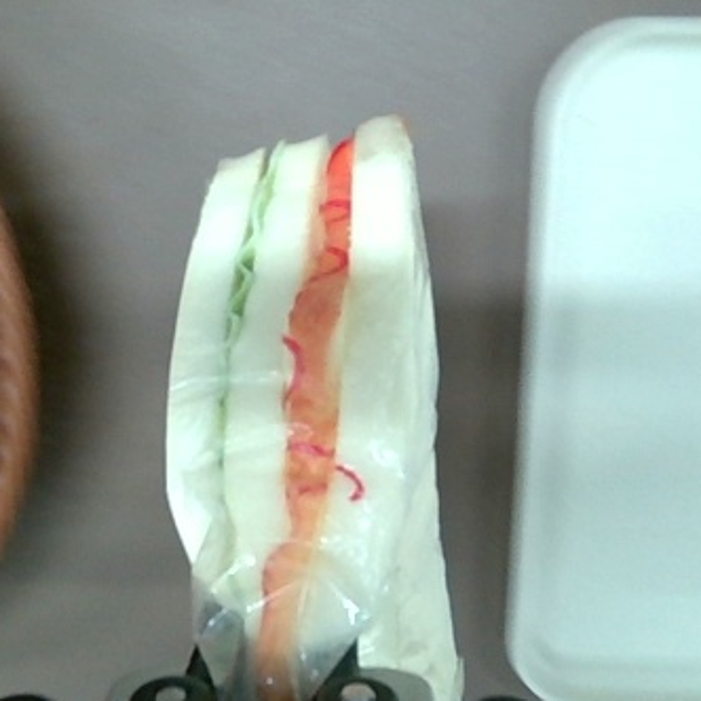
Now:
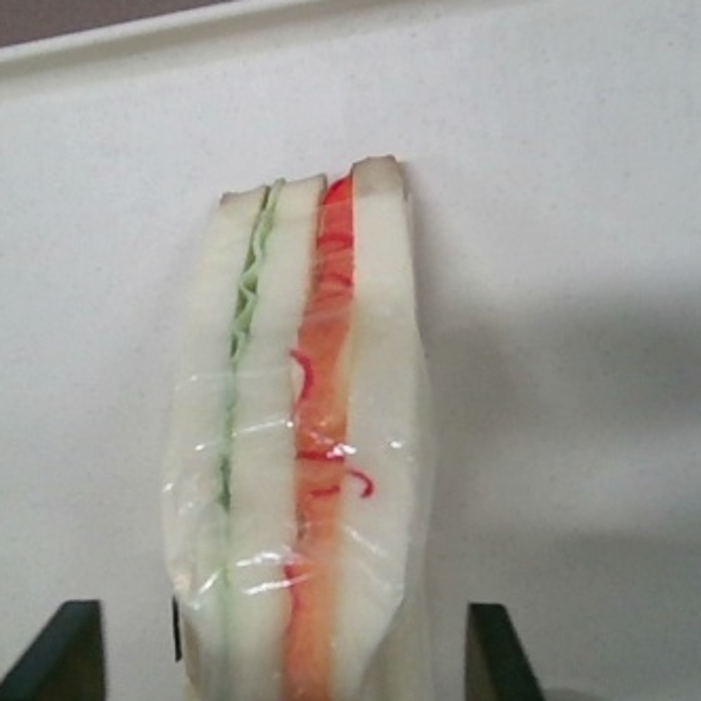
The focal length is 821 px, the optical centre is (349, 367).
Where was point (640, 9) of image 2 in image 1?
out of view
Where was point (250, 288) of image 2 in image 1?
moved
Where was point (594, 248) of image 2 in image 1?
out of view
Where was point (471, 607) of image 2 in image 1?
on the gripper
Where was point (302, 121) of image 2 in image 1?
out of view
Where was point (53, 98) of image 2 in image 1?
out of view
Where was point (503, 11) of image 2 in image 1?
out of view
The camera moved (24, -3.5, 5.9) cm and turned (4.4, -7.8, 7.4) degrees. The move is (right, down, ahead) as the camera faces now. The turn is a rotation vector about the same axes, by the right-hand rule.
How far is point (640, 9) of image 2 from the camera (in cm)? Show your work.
Match in image 1: out of view, so can't triangulate
Depth by eye ≈ 18.6 cm
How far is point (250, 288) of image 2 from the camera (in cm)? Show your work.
Match in image 1: it moved, so can't triangulate
Depth by eye ≈ 18.1 cm
